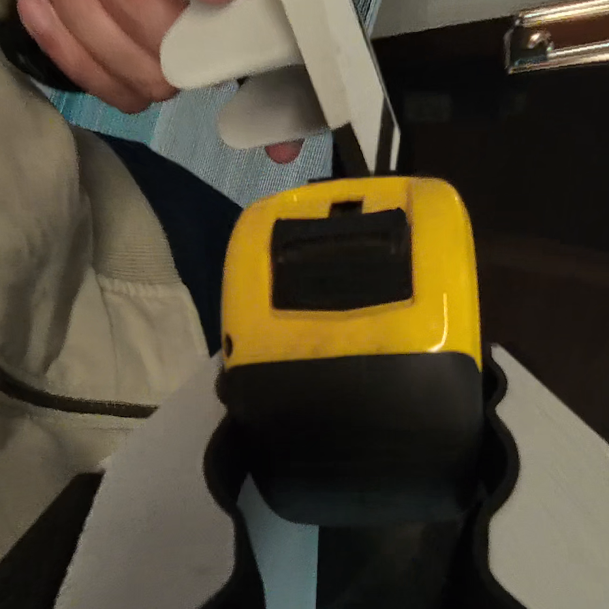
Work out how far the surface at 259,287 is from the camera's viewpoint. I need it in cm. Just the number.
9.5
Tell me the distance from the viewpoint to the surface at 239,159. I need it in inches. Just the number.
52.3
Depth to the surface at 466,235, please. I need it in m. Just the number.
0.094
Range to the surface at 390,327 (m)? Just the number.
0.087
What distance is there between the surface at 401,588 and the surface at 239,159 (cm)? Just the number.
120.4
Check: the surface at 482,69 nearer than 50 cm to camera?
yes
